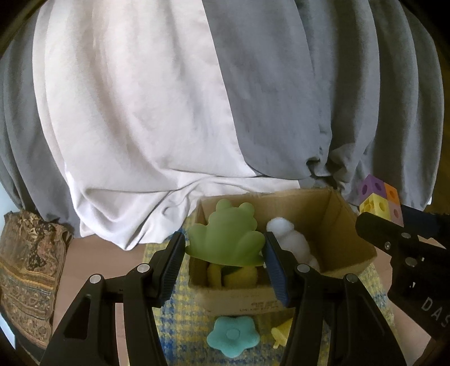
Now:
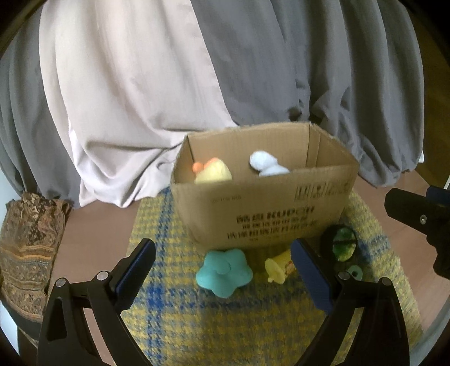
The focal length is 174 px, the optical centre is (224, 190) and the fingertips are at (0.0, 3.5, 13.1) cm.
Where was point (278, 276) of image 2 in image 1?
[282, 342]
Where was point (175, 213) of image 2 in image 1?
[183, 267]
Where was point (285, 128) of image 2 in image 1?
[306, 195]
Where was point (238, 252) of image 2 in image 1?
[247, 319]
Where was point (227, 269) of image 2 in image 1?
[237, 335]
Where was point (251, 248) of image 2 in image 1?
[259, 314]
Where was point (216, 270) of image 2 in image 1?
[226, 335]
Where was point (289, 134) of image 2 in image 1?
[310, 200]
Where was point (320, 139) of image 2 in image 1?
[342, 209]
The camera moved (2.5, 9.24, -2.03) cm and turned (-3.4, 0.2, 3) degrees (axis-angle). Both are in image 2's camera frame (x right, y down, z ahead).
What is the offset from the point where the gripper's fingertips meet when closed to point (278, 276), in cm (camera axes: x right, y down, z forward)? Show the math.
In image 1: (282, 342)
Lens distortion: too large to triangulate
Depth by eye ≈ 20.5 cm
Right of the camera ≈ 7.3 cm
Down from the camera ≈ 11.6 cm
Offset = (right, down, depth) - fingertips = (7.3, 11.6, 20.5) - (0.0, 3.5, 13.1) = (7.3, 8.1, 7.4) cm
Is that point where the fingertips would close? no
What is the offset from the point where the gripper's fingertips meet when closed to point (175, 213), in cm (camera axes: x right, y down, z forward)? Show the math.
In image 1: (183, 267)
Lens distortion: too large to triangulate
Depth by eye ≈ 35.3 cm
Right of the camera ≈ -10.2 cm
Down from the camera ≈ 4.8 cm
Offset = (right, down, depth) - fingertips = (-10.2, 4.8, 35.3) - (0.0, 3.5, 13.1) = (-10.2, 1.3, 22.2) cm
Is that point where the fingertips would close? no
